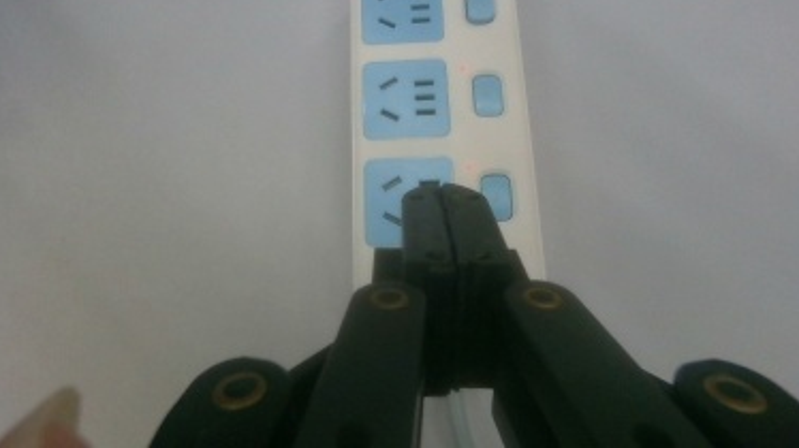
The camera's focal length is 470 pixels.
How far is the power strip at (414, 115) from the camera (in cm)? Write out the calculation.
Real span ≈ 7.0 cm
Endpoints: (351, 118), (526, 110)
Apparent span = √((526 − 351)² + (118 − 110)²) = 175 px
Distance from the camera = focal length × real span ÷ apparent span = 470 × 7.0 ÷ 175 = 18.8 cm
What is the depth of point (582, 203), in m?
0.206
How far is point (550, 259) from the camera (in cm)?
20.0
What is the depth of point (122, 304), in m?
0.201
